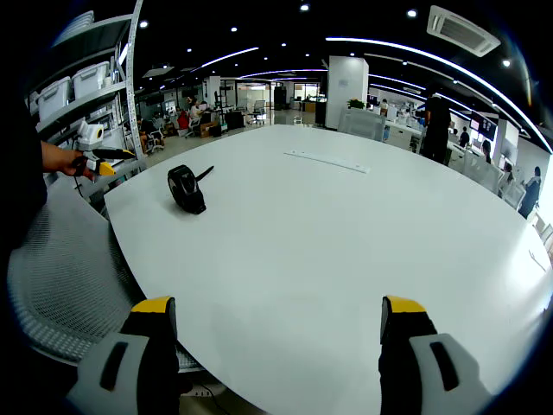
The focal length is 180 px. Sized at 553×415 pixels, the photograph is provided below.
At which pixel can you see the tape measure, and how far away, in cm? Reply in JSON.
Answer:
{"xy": [186, 187], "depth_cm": 32.0}

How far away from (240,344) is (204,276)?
10.8cm

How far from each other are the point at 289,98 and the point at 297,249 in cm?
657.5

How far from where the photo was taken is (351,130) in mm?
1532

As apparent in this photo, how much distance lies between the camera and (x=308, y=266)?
0.791 feet

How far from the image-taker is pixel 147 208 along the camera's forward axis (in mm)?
360

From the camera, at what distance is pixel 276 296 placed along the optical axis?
204mm

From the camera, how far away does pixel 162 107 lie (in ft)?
15.008

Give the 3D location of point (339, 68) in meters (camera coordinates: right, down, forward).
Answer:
(1.826, -4.464, 4.077)

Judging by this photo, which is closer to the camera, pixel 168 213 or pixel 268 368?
pixel 268 368

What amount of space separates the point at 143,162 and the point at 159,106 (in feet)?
19.544

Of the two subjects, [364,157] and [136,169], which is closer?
[364,157]

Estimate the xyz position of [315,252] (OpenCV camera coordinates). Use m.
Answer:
(0.053, 0.057, 0.261)

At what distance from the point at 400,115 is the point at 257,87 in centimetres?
477.9

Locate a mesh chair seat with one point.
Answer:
[60,269]

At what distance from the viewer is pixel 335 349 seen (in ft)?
0.479

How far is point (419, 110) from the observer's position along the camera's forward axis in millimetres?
3791

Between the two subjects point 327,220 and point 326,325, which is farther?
point 327,220

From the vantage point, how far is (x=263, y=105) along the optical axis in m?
5.097
